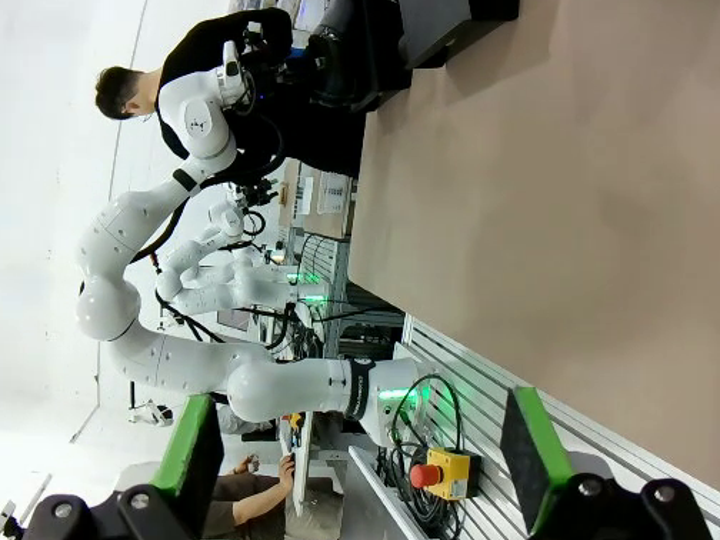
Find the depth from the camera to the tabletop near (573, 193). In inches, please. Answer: Approx. 16.7 inches
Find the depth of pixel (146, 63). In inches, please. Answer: Approx. 177.3 inches
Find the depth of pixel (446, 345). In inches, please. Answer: Approx. 37.5 inches
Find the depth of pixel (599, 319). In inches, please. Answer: Approx. 14.8 inches
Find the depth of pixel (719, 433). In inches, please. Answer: Approx. 9.6 inches
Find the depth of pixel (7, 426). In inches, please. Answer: Approx. 148.9 inches
